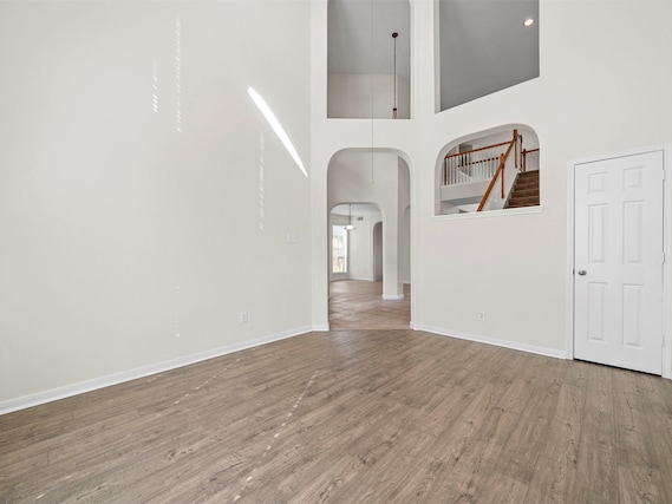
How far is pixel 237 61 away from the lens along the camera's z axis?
3746 millimetres

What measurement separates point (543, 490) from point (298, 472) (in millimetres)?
1227

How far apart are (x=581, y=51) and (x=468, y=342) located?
3.48 meters

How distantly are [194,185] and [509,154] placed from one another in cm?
752

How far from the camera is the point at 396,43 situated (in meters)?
6.56

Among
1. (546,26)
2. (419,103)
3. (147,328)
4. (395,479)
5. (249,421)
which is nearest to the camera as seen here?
(395,479)

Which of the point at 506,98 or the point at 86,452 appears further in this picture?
the point at 506,98

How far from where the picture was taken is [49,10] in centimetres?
241

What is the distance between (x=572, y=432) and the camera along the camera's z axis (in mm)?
2042

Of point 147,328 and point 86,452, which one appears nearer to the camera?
point 86,452

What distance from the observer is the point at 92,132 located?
2622 millimetres

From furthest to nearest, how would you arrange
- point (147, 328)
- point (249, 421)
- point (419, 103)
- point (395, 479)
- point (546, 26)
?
point (419, 103) > point (546, 26) > point (147, 328) > point (249, 421) > point (395, 479)

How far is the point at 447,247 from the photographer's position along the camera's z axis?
14.5ft

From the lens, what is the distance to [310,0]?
181 inches

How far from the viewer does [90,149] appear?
261 centimetres

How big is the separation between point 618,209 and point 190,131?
4444 millimetres

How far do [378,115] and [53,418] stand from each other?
7737mm

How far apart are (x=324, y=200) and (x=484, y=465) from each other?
360cm

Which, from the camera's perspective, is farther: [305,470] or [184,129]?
[184,129]

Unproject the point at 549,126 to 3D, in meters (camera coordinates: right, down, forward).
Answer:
(2.41, -1.41, 3.56)

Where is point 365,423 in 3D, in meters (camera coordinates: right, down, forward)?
(0.20, 1.17, 2.13)

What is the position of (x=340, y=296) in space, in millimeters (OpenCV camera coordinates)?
(115, 1185, 8230)

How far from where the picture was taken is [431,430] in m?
2.05
